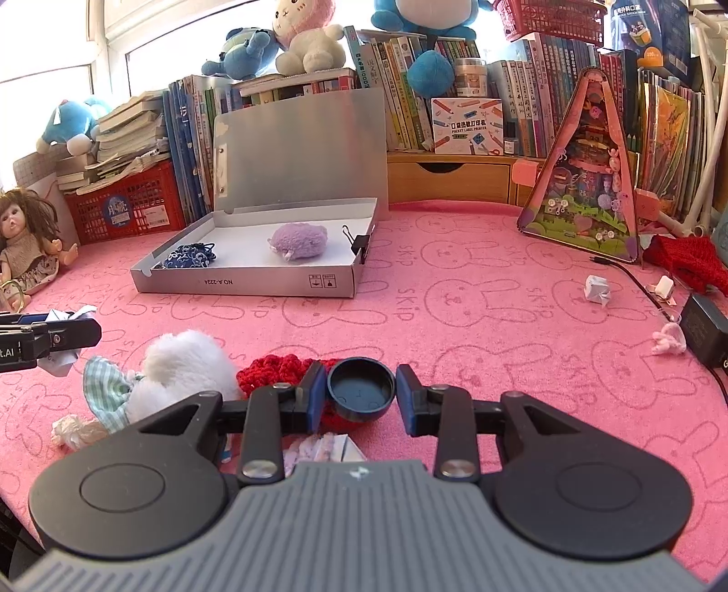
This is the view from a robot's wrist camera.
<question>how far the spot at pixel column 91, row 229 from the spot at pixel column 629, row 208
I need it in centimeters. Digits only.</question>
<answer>104.9</answer>
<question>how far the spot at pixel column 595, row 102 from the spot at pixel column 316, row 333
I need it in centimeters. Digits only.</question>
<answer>41.4</answer>
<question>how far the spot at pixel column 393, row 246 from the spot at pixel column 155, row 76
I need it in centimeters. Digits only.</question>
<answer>83.9</answer>
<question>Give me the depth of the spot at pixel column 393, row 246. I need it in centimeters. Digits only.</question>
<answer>42.9</answer>
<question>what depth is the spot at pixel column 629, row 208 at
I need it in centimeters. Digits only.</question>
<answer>31.6</answer>
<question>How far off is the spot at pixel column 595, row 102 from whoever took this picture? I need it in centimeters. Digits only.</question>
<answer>28.6</answer>
